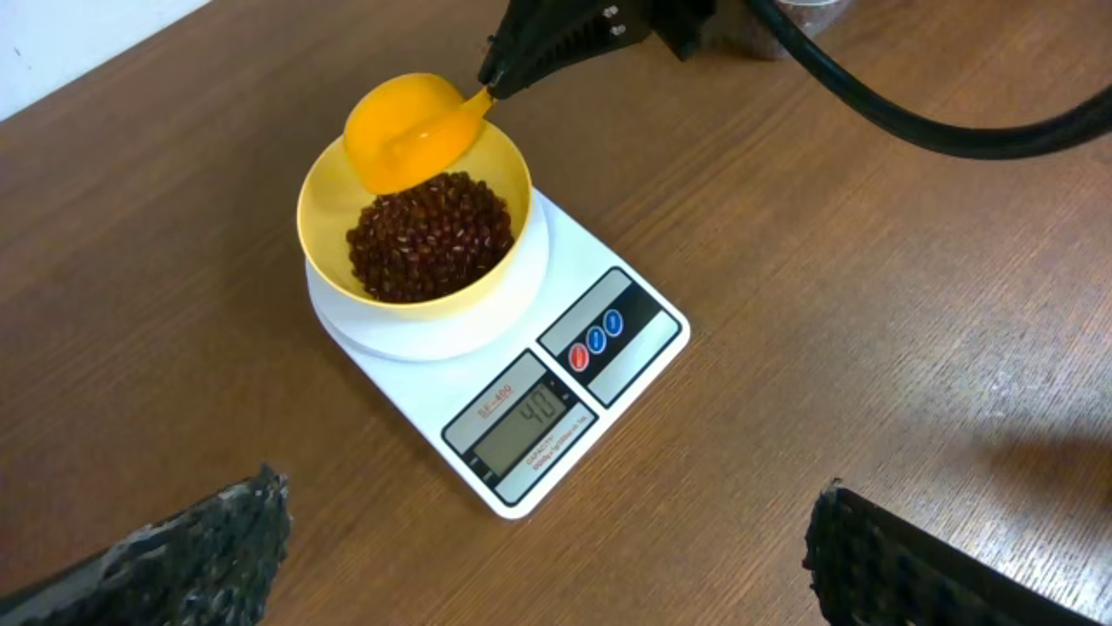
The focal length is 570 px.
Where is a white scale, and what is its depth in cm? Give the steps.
Pixel: (511, 379)
Endpoints: (398, 407), (579, 226)
Size in the image = √((579 − 398)² + (407 − 226)²) = 256 px
Physical size ≈ 15.0 cm
Depth = focal length × physical size ÷ size in the image = 570 × 15.0 ÷ 256 = 33.4 cm
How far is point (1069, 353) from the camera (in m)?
0.339
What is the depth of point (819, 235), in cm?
37.2
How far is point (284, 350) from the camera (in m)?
0.345
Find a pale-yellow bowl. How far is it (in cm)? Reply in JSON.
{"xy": [334, 199], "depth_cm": 30.7}
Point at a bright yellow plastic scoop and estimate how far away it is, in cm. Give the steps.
Pixel: (410, 131)
Endpoints: (349, 159), (487, 90)
Size in the image = √((487 − 349)² + (159 − 90)²) = 154 px
Physical size ≈ 7.2 cm
Depth = focal length × physical size ÷ size in the image = 570 × 7.2 ÷ 154 = 26.6 cm
